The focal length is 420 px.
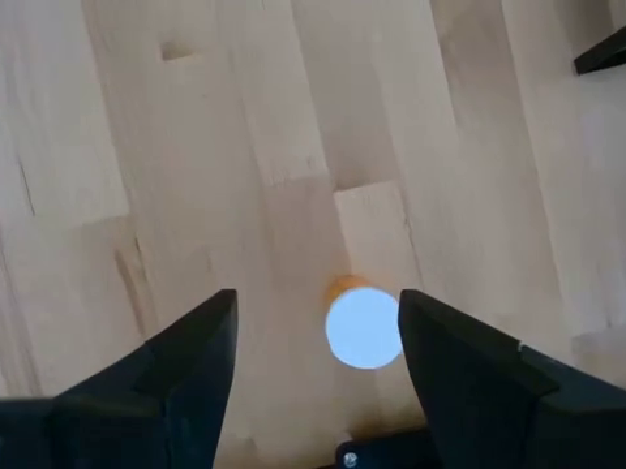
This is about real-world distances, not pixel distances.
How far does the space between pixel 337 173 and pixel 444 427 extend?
0.216 metres

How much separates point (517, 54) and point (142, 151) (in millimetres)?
264

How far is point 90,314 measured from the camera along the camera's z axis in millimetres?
289

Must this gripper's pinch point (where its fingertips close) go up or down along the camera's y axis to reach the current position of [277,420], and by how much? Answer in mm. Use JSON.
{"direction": "down", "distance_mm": 115}

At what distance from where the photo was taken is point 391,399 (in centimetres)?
30.0

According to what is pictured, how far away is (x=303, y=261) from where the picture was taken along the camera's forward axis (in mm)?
293

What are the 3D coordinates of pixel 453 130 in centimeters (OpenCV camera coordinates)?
(9.5, -7.1, 29.1)

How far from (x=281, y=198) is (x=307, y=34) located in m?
0.113

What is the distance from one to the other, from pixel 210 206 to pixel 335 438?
0.186 metres

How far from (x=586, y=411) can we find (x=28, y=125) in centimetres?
34.0

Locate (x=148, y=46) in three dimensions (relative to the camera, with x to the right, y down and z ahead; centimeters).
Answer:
(-11.4, -13.0, 28.0)

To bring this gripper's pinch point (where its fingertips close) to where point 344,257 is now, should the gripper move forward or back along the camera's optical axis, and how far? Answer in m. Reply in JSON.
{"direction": "forward", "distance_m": 0.184}

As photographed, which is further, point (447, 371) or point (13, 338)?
point (13, 338)

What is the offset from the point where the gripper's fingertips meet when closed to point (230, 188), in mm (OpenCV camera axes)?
(-61, -49, 178)

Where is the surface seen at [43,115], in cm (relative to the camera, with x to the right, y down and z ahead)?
(-18.9, -8.4, 28.0)

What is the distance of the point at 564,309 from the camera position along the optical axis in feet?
0.988

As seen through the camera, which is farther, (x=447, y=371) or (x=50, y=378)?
(x=50, y=378)

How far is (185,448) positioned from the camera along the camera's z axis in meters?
0.063

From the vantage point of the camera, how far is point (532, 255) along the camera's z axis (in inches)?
11.74

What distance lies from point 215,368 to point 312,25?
266mm

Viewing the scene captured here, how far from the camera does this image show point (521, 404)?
6.7cm

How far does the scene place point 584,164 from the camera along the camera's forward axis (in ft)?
0.969

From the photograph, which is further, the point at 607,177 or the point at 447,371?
the point at 607,177

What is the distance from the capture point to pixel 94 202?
28.4cm

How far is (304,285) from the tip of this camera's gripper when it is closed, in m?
0.185
